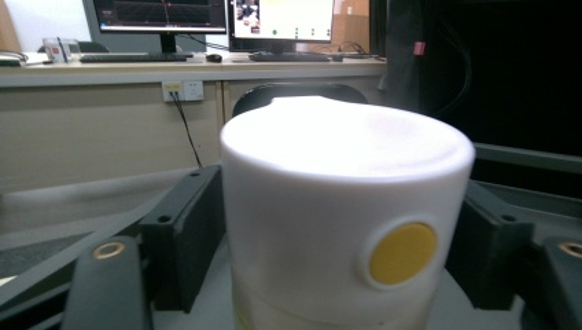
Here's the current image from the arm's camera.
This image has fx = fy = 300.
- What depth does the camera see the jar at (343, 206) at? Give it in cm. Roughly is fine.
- 6 centimeters
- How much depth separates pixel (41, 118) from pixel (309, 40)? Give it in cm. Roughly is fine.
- 60 centimeters
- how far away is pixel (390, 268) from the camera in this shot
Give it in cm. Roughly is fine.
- 6 centimeters
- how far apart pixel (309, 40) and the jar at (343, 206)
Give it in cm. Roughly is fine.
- 189 centimeters
